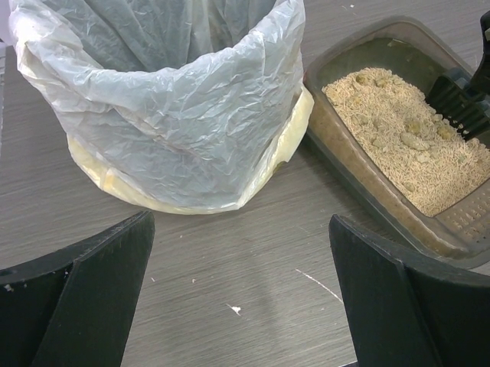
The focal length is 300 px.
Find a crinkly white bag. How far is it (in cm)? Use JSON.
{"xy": [176, 131], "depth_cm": 22.1}
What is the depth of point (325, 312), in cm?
38.9
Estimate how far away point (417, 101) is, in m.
0.493
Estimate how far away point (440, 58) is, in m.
0.444
